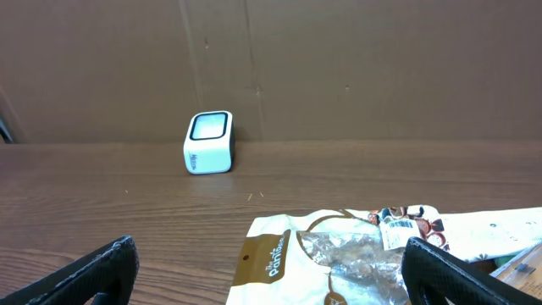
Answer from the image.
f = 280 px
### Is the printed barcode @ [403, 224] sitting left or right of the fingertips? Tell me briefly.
Right, I think.

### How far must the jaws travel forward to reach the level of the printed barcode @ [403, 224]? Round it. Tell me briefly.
About 17 centimeters, forward only.

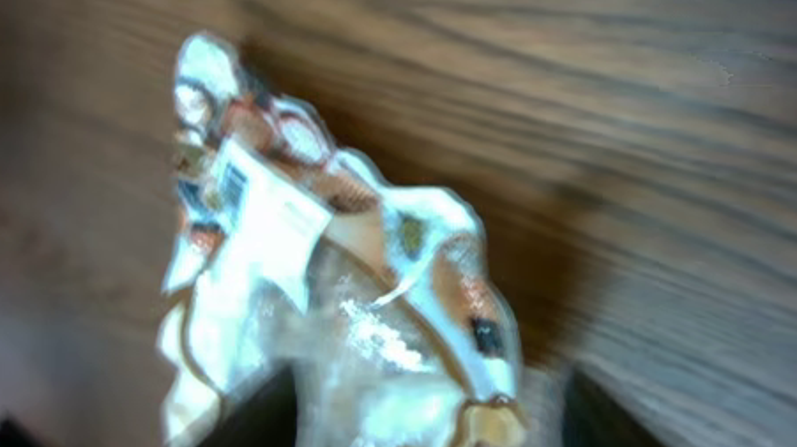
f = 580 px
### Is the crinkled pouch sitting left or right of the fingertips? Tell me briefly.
Left, I think.

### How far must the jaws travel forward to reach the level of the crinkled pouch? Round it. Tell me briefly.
About 6 centimeters, forward only.

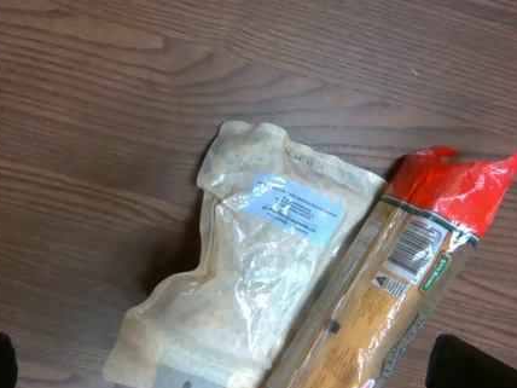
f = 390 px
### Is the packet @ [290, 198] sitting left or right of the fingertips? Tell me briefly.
Right, I think.

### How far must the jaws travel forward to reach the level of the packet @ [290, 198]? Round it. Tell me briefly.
About 19 centimeters, forward only.

